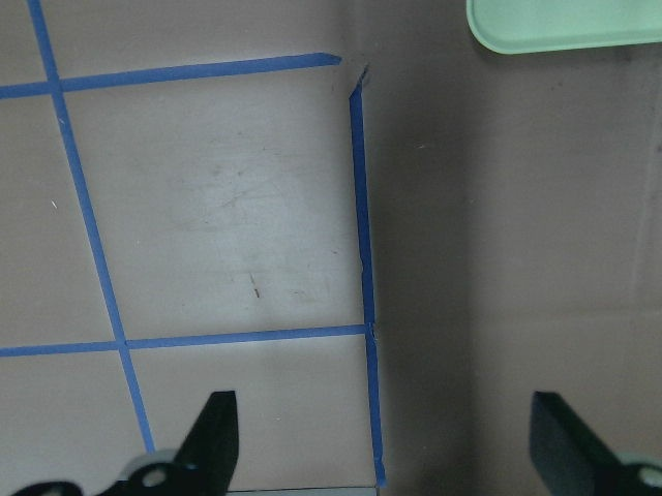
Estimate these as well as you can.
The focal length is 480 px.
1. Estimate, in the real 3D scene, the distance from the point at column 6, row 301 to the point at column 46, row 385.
95 millimeters
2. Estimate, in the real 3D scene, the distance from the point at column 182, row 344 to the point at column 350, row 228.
197 millimeters
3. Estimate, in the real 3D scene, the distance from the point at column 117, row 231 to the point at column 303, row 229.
164 millimeters
